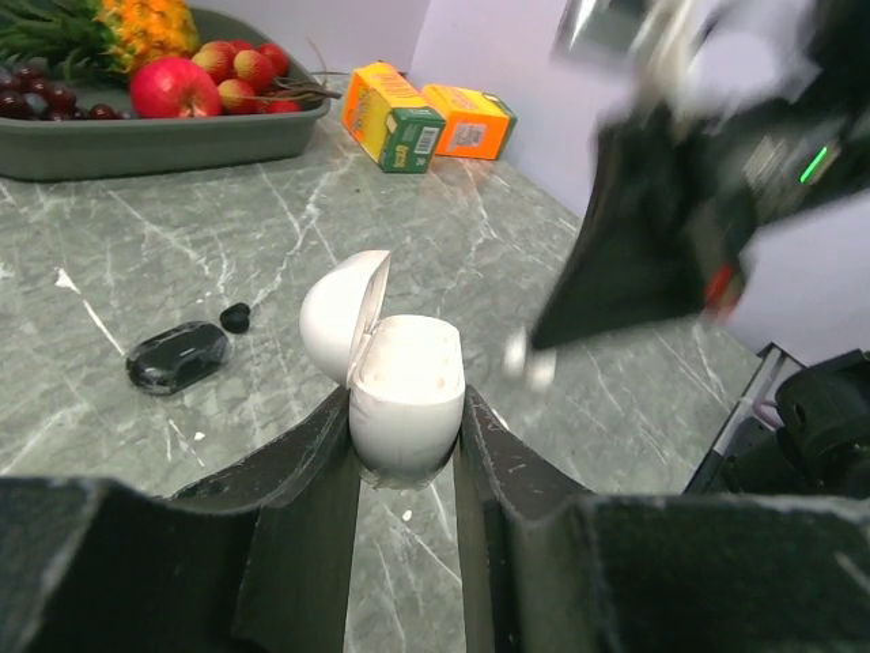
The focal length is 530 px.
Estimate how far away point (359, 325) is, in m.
0.110
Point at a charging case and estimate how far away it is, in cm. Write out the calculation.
Position in the image: (397, 363)
Endpoints: (346, 260), (440, 471)
Size in pixels = sqrt((440 - 346)**2 + (471 - 260)**2) = 231 px
Real size ~ 5.0 cm
Depth = focal length * real size / size in pixels = 530 * 5.0 / 231 = 11.5 cm
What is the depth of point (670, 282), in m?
0.246
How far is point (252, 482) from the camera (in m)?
0.079
